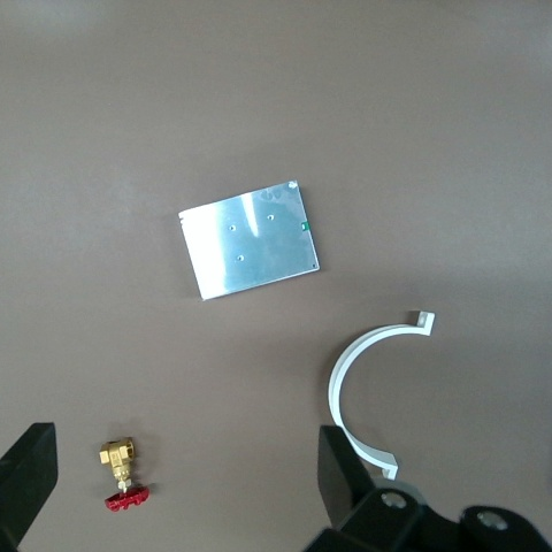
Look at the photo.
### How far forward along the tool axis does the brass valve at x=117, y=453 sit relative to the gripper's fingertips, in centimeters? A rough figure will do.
35

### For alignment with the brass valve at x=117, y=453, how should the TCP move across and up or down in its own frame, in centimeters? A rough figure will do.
left: 11, down: 17

